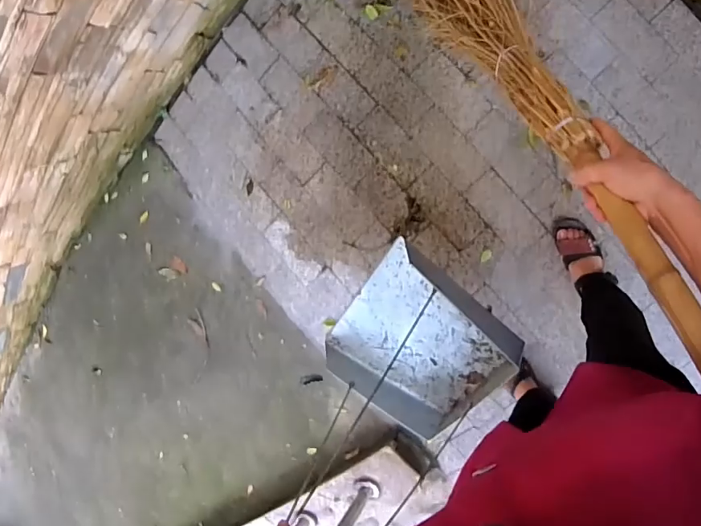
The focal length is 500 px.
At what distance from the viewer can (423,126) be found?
113.1 centimetres

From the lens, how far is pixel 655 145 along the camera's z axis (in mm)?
917

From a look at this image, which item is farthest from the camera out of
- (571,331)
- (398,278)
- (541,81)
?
(571,331)

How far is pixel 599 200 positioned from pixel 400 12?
83.7cm

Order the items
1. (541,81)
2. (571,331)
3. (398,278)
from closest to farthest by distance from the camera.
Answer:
1. (541,81)
2. (398,278)
3. (571,331)

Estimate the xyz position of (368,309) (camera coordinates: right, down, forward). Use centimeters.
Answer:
(3.7, 9.8, 103.9)

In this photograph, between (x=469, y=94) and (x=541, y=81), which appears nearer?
(x=541, y=81)

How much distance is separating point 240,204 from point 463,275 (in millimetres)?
652

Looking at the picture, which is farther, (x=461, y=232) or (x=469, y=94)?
(x=461, y=232)

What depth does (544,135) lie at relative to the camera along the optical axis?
19.68 inches

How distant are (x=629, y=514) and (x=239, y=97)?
1324 mm

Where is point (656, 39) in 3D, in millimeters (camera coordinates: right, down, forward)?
(659, -475, 844)

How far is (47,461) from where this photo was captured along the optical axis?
2171 mm

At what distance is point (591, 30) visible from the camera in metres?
0.906

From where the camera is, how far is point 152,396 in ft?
5.624

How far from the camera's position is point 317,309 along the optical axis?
1.385m

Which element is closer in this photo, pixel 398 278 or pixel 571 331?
pixel 398 278

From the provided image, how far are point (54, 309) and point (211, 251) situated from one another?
3.093 feet

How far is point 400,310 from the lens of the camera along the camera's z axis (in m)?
1.002

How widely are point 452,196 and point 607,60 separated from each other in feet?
1.593

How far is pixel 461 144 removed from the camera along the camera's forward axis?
1.101 m

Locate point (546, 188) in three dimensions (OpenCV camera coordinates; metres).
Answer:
(0.436, -0.163, 1.038)

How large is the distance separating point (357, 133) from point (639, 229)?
894 millimetres
